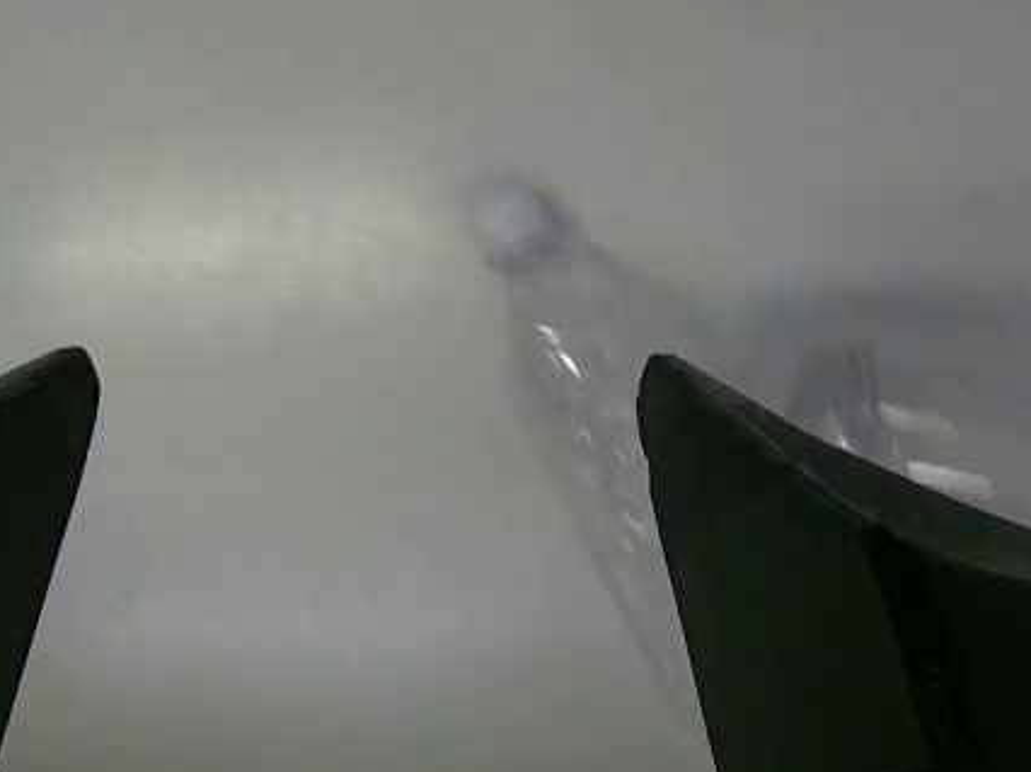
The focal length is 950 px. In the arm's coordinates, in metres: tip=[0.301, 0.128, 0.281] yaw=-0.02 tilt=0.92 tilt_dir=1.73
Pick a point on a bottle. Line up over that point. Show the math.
Bottle: at (589, 320)
Going straight down, the gripper lands at: (530, 314)
Error right in the image ≈ 0.024 m
Error up in the image ≈ -0.003 m
Image right, in the arm's axes = (cos(yaw), sin(yaw)) = (cos(-0.02), sin(-0.02)) = (1.000, -0.020)
Image up, in the arm's axes = (-sin(yaw), cos(yaw)) = (0.020, 1.000)
Move = error right * image right + error up * image up = 0.024 * (1.000, -0.020) + (-0.003) * (0.020, 1.000) = (0.024, -0.003) m
New position = tip + move = (0.301, 0.128) + (0.024, -0.003) = (0.325, 0.125) m
Length of the move = sqrt(0.024^2 + (-0.003)^2) = 0.024 m
Lined up to begin with (within 0.02 m)? 0.024 >= 0.02, so no
